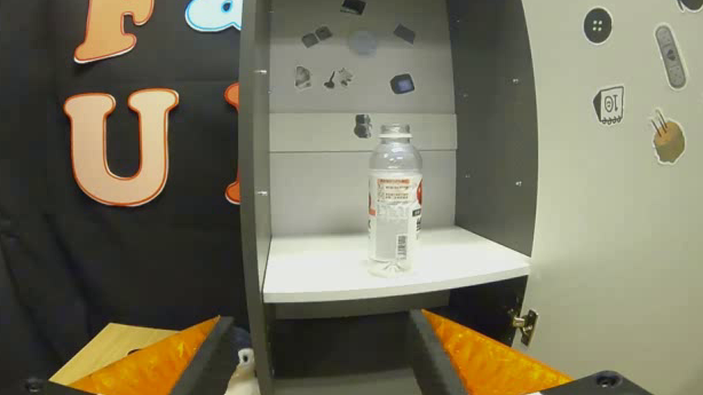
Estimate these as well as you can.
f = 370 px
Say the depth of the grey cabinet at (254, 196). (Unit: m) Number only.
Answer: 0.352
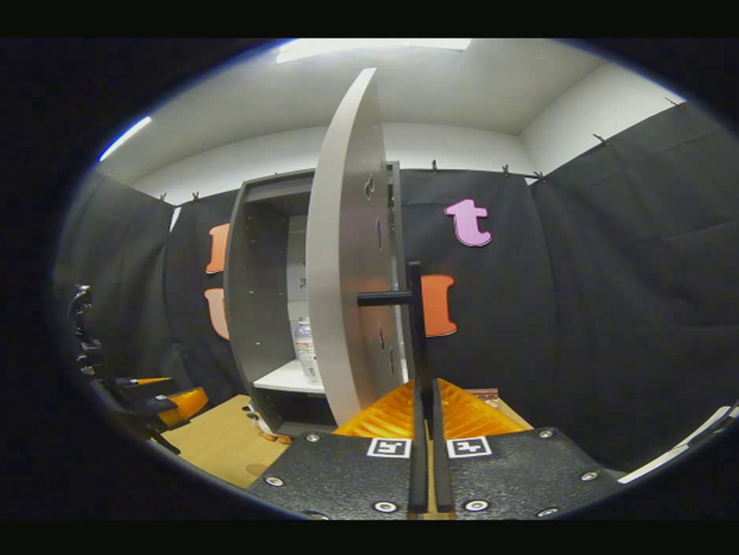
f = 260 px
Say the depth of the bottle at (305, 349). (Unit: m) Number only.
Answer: 0.363
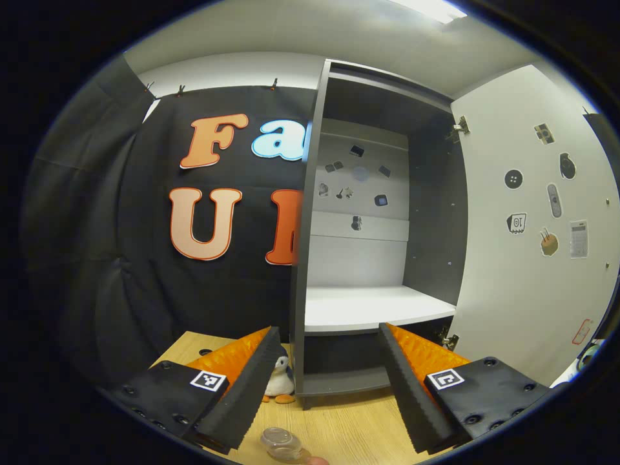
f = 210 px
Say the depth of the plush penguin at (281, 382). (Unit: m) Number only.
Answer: 0.380
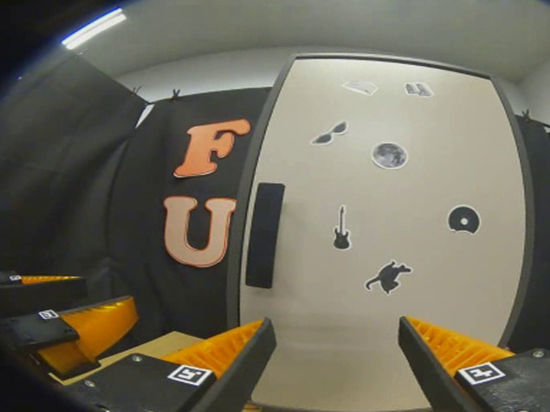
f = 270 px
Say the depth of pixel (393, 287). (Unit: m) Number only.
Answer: 0.246
